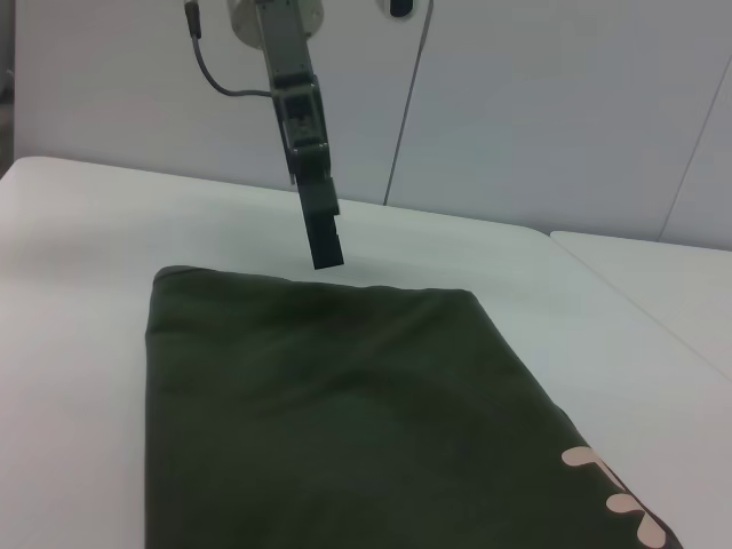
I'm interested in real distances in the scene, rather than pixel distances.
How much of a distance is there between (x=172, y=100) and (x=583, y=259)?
1.617ft

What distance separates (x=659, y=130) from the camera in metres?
0.884

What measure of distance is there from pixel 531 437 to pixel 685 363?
24.5cm

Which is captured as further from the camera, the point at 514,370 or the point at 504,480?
the point at 514,370

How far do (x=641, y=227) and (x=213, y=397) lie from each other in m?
0.730

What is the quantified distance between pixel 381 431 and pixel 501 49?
0.558 meters

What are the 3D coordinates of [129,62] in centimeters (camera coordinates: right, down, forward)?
(-25.2, -22.3, 72.6)

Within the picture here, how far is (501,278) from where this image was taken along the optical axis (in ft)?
2.251

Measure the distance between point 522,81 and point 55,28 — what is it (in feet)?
1.665

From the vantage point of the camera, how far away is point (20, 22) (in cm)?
69.0

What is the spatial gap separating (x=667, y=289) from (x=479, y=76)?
1.046 ft

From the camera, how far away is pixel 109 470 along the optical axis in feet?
1.084

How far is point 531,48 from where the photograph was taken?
0.804m

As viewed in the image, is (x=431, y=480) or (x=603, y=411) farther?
(x=603, y=411)

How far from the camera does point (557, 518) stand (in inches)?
13.67

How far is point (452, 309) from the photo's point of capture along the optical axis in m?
0.570

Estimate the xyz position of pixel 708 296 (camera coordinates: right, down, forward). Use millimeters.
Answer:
(367, 22, 764)

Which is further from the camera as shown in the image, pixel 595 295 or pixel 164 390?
pixel 595 295

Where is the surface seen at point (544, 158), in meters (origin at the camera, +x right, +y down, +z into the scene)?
(0.215, -0.148, 0.867)

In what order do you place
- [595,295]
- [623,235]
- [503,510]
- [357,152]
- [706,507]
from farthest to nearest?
[623,235] > [357,152] > [595,295] > [706,507] > [503,510]

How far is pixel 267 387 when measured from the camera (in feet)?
1.314

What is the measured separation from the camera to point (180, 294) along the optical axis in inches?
19.37

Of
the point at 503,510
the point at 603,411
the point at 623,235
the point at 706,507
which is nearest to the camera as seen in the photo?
the point at 503,510
